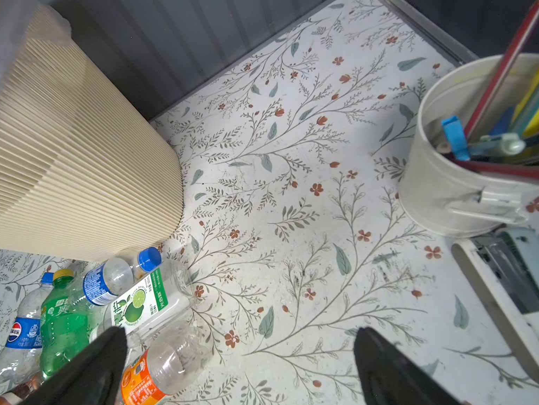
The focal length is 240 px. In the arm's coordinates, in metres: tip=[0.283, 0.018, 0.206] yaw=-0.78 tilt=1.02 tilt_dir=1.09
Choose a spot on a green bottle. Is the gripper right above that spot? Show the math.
Green bottle: at (65, 338)
Going straight down, the gripper lands at: (316, 338)
Offset right in the image: about -0.350 m
Offset up in the image: about 0.001 m
Image right, in the arm's axes = (cos(yaw), sin(yaw)) = (cos(-0.78), sin(-0.78)) = (0.711, -0.703)
Image up, in the arm's axes = (-sin(yaw), cos(yaw)) = (0.703, 0.711)
Move = offset right * image right + offset up * image up = -0.350 * (0.711, -0.703) + 0.001 * (0.703, 0.711) = (-0.248, 0.247) m
Target = tip + move = (0.283, 0.018) + (-0.248, 0.247) = (0.035, 0.265) m
Length of the move = sqrt((-0.248)^2 + 0.247^2) = 0.350 m
Lined up (within 0.02 m)? 0.350 >= 0.02, so no
